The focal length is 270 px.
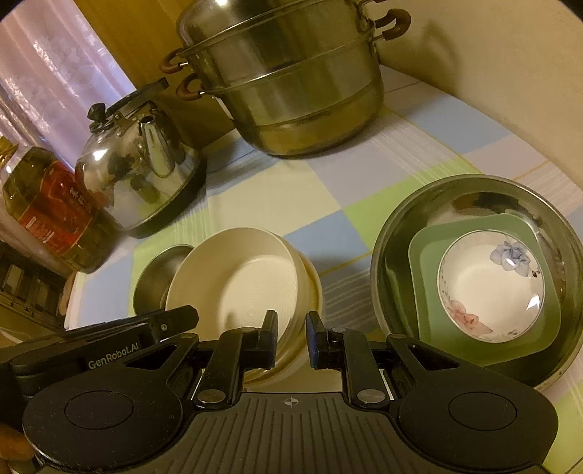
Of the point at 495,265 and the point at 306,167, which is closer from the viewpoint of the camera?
the point at 495,265

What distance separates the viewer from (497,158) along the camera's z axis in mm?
255

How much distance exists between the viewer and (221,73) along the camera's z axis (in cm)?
29.5

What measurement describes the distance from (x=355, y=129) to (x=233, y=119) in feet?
0.61

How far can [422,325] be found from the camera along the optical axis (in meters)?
0.20

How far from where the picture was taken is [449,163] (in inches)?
11.18

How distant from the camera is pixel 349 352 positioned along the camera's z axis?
0.08 metres

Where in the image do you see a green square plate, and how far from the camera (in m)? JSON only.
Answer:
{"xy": [426, 321], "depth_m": 0.200}

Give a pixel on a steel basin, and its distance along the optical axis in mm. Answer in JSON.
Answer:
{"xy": [400, 218], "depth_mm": 234}

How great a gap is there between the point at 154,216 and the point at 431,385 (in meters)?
0.47

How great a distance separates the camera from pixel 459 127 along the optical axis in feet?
1.01

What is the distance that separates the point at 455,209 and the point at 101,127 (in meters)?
0.53

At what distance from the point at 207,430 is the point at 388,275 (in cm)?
20.3

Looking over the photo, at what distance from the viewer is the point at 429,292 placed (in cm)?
21.2

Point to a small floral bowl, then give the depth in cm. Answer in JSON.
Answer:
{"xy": [491, 287], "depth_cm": 18.7}

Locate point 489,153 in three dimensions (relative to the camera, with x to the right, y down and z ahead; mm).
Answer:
(269, -130, 265)

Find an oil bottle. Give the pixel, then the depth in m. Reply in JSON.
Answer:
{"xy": [54, 211], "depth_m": 0.371}

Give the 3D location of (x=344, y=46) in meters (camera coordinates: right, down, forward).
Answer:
(0.073, -0.250, 0.255)

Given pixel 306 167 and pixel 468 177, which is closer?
pixel 468 177

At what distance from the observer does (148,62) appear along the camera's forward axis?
389 mm

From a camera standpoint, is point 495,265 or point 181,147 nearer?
point 495,265
